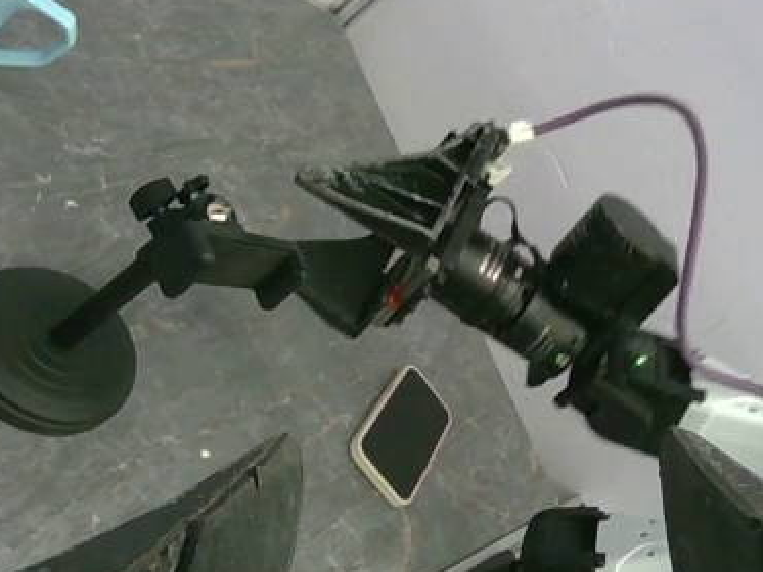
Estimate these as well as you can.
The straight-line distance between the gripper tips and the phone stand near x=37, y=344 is 0.425 meters.
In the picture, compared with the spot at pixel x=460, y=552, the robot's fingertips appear higher.
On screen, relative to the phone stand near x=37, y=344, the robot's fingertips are lower.
